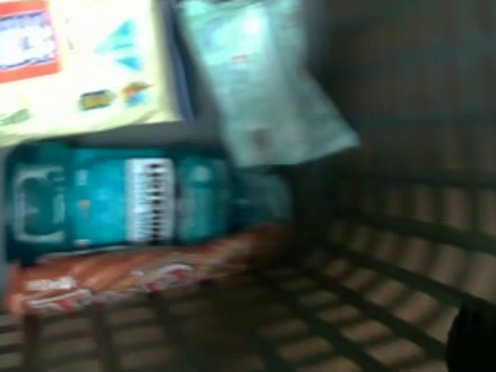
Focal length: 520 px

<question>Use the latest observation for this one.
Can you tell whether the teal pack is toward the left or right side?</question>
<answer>left</answer>
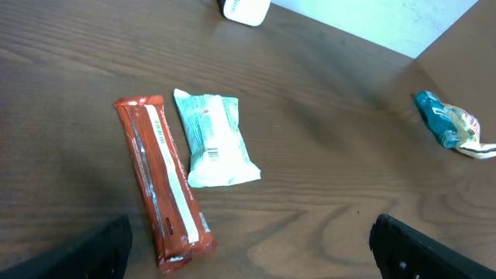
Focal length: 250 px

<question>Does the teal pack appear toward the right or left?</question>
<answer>right</answer>
